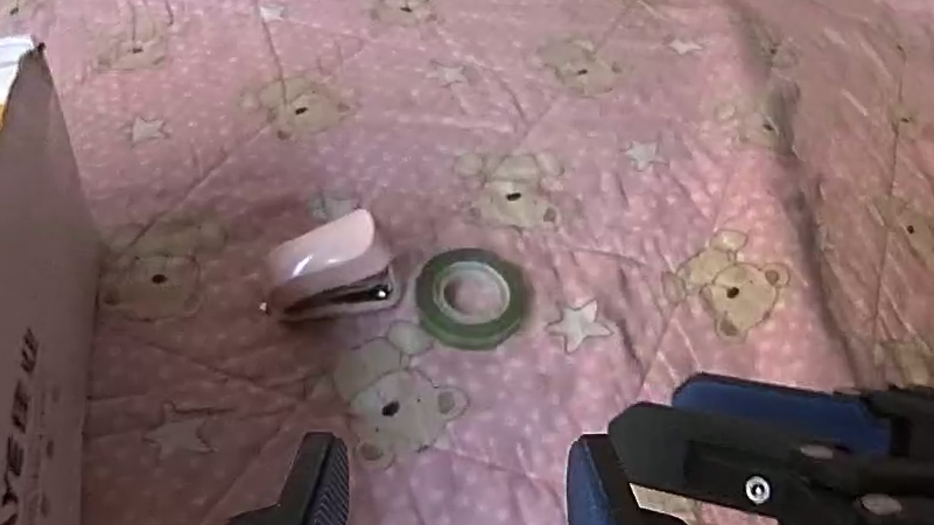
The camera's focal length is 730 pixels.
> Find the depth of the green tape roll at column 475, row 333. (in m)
about 0.310 m
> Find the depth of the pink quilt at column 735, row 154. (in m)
about 0.398 m
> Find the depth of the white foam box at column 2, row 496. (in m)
about 0.169 m
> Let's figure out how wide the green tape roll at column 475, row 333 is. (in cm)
about 5.1 cm
